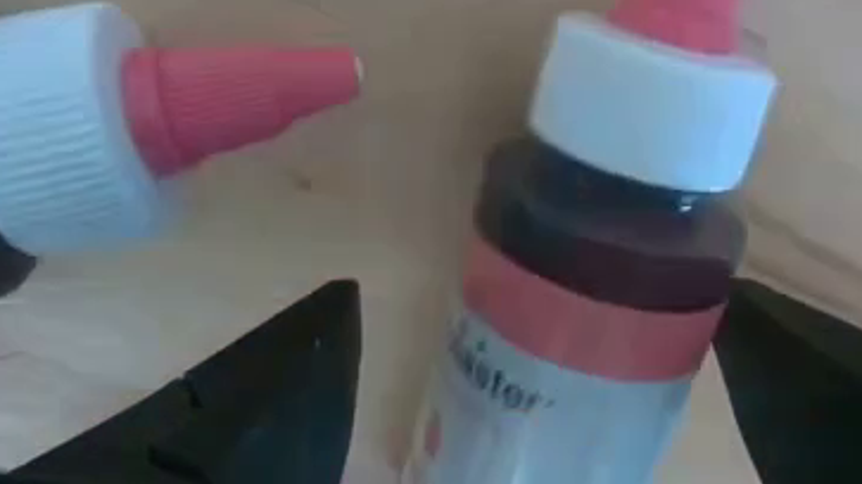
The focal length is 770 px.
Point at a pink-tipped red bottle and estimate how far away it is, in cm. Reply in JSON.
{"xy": [609, 245], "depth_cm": 8.5}
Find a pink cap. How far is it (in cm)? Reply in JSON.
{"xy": [677, 5], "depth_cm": 8.7}
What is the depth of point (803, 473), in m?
0.083
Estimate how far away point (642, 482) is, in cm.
9.9
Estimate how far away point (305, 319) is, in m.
0.091
